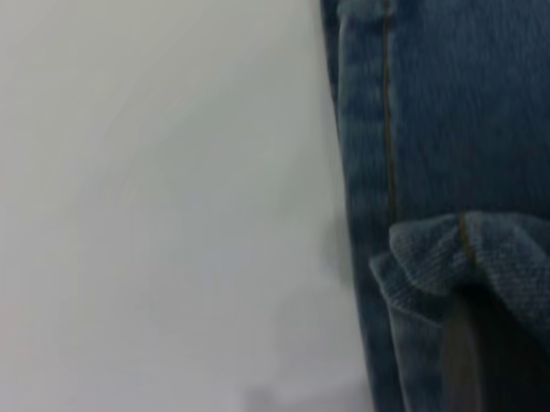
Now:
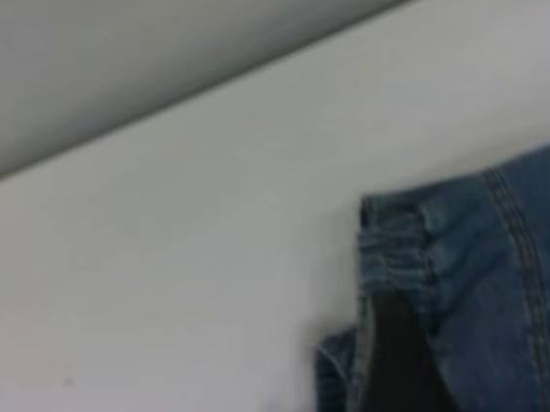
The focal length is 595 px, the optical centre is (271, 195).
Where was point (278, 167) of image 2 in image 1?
out of view
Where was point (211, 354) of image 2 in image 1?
[266, 266]
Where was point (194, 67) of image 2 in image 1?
out of view
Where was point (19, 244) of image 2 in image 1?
out of view
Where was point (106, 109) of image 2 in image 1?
out of view
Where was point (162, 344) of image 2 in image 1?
[168, 259]
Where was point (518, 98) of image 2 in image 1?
out of view
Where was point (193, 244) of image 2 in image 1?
[203, 70]
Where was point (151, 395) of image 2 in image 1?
[160, 360]
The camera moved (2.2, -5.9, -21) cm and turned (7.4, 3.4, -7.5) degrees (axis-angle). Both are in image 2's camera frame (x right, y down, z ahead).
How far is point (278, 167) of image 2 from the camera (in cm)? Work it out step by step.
Same point in image 1: out of view, so can't triangulate
Depth by eye ≈ 46.0 cm
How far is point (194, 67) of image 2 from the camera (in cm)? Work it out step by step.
Same point in image 1: out of view, so can't triangulate
Depth by eye ≈ 56.1 cm
